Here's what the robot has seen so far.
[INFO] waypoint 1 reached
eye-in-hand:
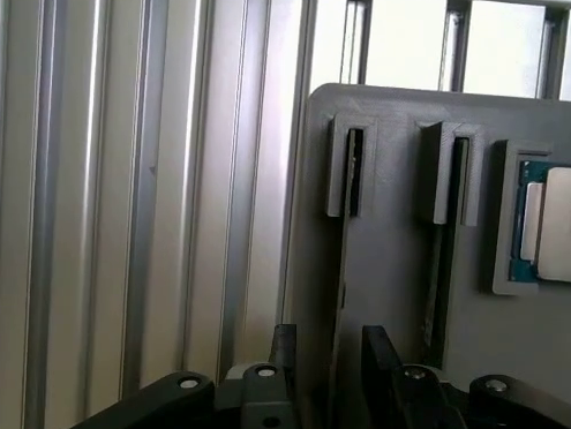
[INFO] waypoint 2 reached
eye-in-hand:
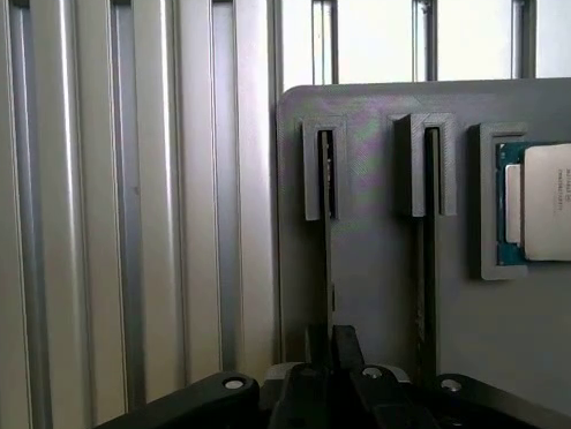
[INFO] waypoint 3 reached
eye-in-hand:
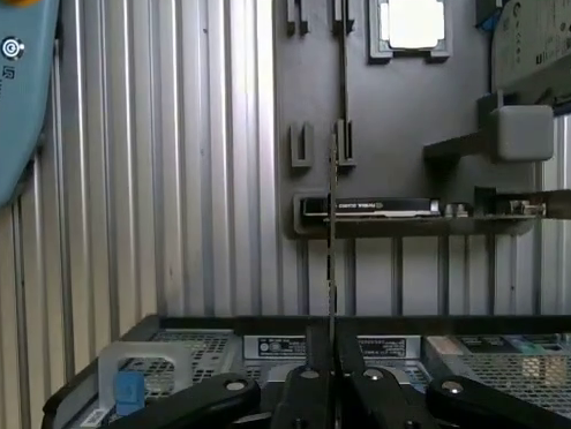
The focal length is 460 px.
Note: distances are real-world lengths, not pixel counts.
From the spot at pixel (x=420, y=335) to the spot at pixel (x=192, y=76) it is eleven inches.
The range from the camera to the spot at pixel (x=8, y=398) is fifteen inches.
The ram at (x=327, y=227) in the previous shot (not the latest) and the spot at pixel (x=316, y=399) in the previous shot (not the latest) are three inches apart.
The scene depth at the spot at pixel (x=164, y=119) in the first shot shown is seven inches.
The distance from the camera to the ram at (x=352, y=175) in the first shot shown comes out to six inches.
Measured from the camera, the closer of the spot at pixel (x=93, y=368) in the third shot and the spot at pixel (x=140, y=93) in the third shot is the spot at pixel (x=93, y=368) in the third shot.
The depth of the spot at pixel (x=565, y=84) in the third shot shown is eleven inches.
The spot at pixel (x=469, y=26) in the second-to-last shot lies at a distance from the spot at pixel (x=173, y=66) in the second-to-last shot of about five inches.
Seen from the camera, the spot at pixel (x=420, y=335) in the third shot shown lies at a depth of fourteen inches.
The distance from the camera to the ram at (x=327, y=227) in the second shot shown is six inches.
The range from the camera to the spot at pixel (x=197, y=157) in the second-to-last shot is seven inches.
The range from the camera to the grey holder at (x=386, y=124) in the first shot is seven inches.
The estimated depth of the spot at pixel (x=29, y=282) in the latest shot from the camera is fifteen inches.
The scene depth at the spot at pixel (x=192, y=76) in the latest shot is fifteen inches.
